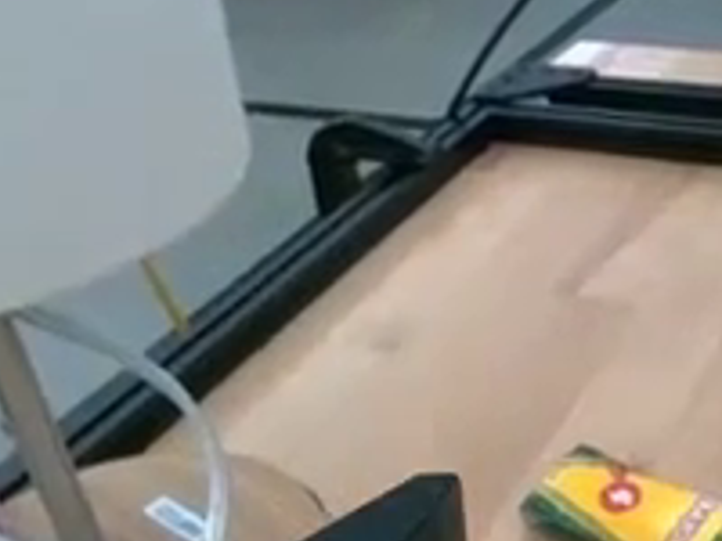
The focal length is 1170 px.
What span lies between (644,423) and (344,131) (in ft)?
0.995

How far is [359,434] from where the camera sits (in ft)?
1.632

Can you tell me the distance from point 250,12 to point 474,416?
12.503 feet

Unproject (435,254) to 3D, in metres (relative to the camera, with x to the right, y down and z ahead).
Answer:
(0.040, -0.008, 0.622)

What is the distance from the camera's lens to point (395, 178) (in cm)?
68.0

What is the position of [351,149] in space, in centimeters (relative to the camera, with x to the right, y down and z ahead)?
(-0.2, -7.0, 70.7)

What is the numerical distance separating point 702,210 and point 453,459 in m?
0.233

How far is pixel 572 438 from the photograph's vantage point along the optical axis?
46.8 centimetres

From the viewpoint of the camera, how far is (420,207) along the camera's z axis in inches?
26.59

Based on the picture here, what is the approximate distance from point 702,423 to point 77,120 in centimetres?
28.5

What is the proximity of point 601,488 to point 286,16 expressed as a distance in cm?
379.4

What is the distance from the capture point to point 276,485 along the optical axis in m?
0.426

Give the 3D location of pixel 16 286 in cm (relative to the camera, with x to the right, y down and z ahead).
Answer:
(-6.8, 0.4, 26.8)

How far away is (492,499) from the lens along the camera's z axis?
445 mm

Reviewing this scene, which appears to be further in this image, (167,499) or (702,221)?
(702,221)

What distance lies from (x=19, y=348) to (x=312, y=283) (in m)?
0.261

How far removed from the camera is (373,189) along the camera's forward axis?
671 mm

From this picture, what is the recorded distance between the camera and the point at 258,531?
15.94 inches

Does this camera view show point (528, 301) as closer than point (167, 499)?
No

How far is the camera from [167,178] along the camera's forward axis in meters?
0.289
